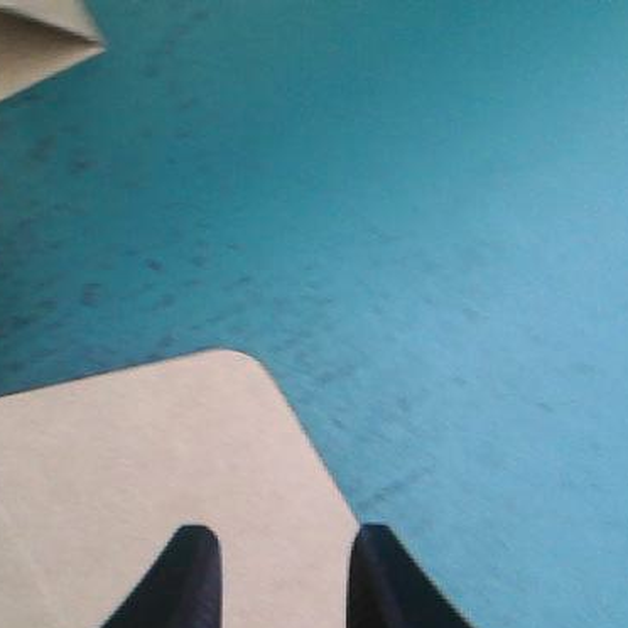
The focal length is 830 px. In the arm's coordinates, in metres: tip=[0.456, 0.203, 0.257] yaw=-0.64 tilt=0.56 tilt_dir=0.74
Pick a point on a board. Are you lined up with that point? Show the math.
Board: pixel (156, 438)
Where the gripper would land: (211, 549)
Error right in the picture ≈ -0.021 m
Error up in the picture ≈ 0.038 m
Picture right, in the arm's axes = (cos(yaw), sin(yaw)) = (cos(-0.64), sin(-0.64)) = (0.802, -0.597)
Picture up, in the arm's axes = (-sin(yaw), cos(yaw)) = (0.597, 0.802)
Move = error right × picture right + error up × picture up = -0.021 × (0.802, -0.597) + 0.038 × (0.597, 0.802) = (0.006, 0.043) m
Goal = tip + move = (0.456, 0.203) + (0.006, 0.043) = (0.462, 0.246) m
Distance to move = √(0.006² + 0.043²) = 0.043 m
Lined up (within 0.02 m)? 0.043 ≥ 0.02, so no
